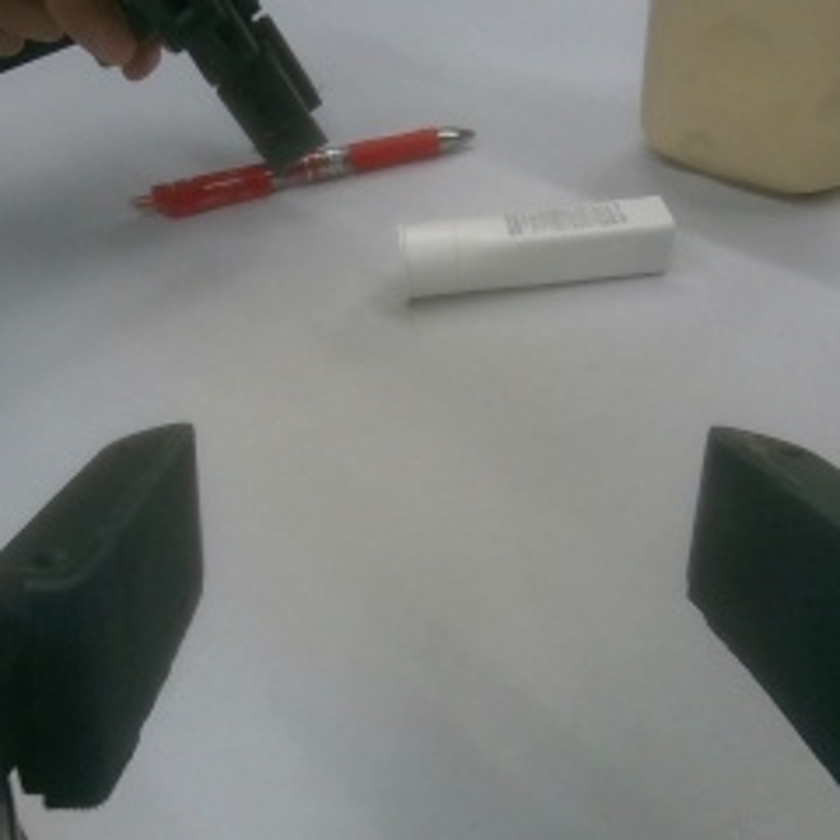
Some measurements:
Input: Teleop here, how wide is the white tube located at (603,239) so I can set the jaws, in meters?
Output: 0.023 m.
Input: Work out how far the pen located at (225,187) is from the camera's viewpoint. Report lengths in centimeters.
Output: 31.8 cm.
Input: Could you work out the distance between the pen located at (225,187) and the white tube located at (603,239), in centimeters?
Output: 16.0 cm.
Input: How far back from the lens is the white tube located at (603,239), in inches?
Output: 9.5 in.
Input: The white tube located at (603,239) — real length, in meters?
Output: 0.086 m.
